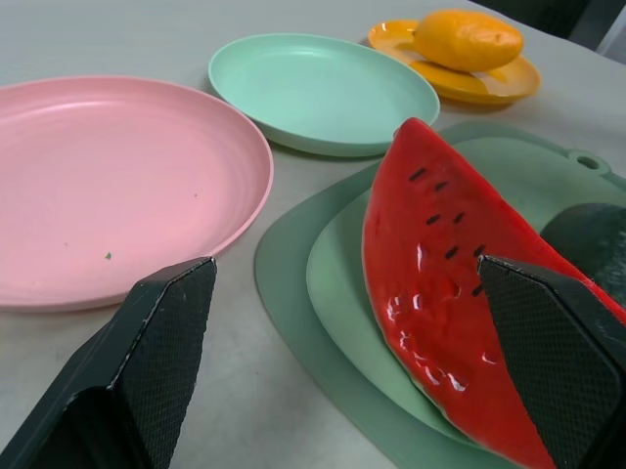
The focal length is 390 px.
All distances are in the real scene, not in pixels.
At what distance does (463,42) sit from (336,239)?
0.301m

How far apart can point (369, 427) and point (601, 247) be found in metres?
0.132

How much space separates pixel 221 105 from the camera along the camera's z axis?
0.266 metres

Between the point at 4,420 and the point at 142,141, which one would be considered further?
the point at 142,141

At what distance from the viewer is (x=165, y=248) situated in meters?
0.200

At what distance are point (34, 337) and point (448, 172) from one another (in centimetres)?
18.8

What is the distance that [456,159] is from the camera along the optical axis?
0.156 metres

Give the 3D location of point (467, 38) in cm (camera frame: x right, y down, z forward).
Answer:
(15.7, -20.3, 38.9)

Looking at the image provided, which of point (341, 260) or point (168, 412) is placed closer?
point (168, 412)

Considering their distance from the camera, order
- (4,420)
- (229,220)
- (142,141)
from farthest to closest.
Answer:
(142,141) → (229,220) → (4,420)

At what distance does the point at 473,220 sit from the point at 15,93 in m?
0.278

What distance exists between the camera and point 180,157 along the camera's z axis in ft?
0.822

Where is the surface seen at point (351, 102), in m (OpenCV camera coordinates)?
(0.034, -0.120, 0.345)

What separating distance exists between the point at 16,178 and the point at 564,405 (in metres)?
0.271

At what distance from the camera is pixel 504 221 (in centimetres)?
13.7

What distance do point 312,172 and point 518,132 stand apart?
0.217 meters

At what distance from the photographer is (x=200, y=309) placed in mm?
90

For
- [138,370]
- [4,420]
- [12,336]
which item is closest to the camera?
[138,370]

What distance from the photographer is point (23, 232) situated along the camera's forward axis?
7.66 inches

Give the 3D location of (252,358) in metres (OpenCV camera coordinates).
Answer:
(-0.027, 0.054, 0.170)

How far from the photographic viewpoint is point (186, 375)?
0.264 ft

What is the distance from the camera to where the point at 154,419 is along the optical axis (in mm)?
66

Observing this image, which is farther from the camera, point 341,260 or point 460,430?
point 341,260
